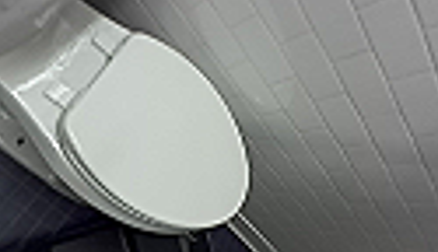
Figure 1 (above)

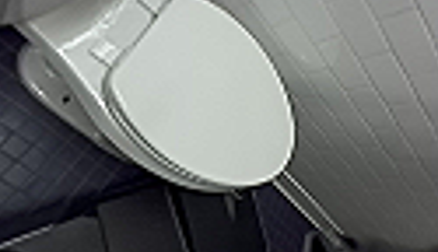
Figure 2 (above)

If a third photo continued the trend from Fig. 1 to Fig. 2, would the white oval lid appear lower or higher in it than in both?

higher

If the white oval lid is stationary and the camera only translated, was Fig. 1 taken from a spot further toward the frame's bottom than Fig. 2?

no

